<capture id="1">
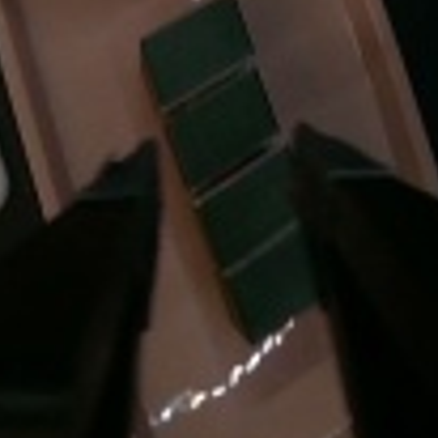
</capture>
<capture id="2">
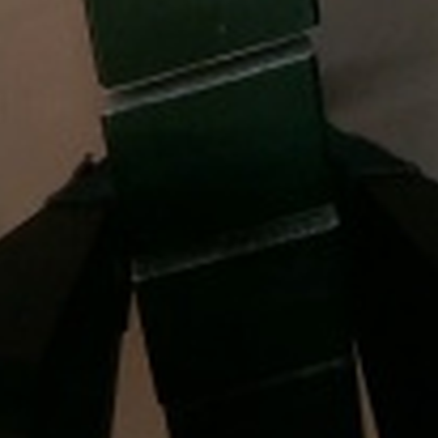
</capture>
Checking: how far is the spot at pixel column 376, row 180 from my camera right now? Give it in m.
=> 0.114 m
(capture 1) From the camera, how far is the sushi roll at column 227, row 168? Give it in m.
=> 0.259 m
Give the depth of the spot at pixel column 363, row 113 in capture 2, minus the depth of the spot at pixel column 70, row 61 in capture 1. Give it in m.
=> -0.083 m
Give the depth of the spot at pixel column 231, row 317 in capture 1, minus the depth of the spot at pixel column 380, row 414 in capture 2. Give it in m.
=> 0.153 m
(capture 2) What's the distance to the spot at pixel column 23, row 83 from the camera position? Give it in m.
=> 0.167 m
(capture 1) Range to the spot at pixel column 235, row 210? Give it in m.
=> 0.259 m
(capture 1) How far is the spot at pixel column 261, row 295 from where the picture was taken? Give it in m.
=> 0.261 m
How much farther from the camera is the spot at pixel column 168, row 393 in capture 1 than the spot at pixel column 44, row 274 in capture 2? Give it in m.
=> 0.182 m
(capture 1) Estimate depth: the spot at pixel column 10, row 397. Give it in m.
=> 0.073 m
